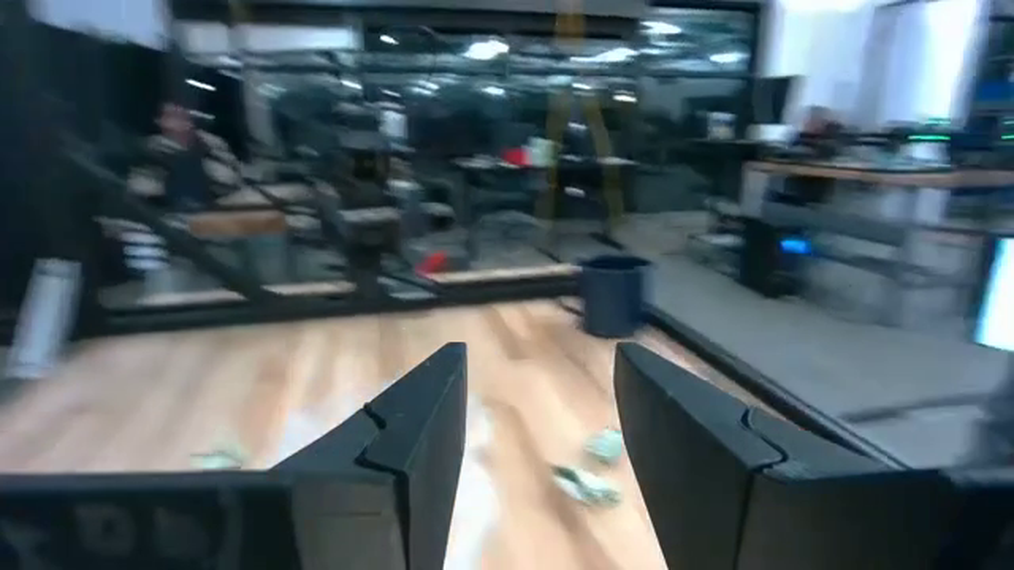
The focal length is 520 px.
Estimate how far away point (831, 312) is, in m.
2.987
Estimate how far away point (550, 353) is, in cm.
60.8
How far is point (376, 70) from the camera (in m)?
4.060
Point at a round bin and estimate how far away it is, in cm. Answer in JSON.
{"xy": [613, 274], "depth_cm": 62.9}
